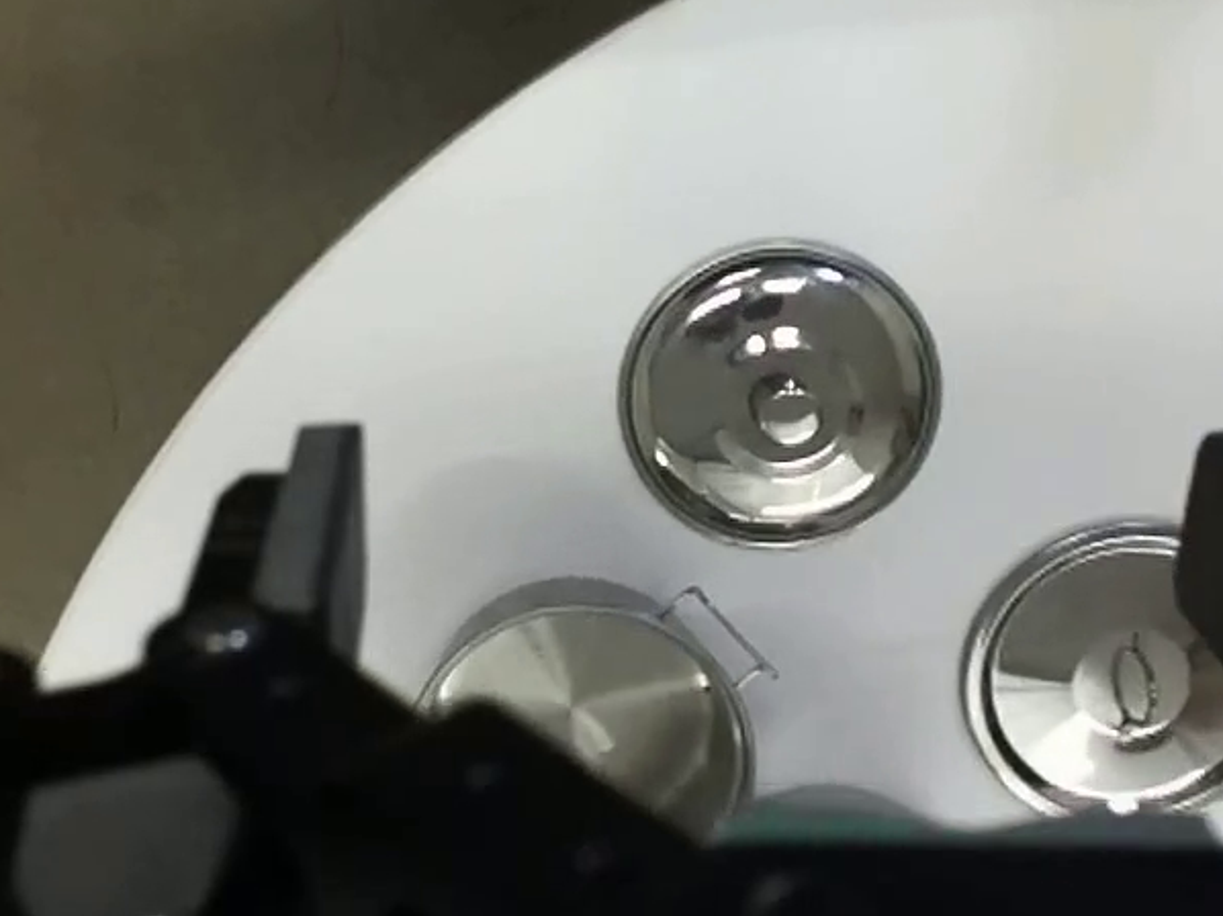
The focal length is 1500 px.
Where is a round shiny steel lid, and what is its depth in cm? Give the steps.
Location: (780, 369)
Endpoints: (620, 394), (939, 394)
Apparent size = 939 - 620 = 319 px
True size ≈ 9.5 cm
Depth = focal length × true size / apparent size = 1500 × 9.5 / 319 = 44.7 cm
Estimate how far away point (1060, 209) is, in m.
0.441
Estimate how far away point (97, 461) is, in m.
1.283
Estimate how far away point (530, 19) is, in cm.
120.6
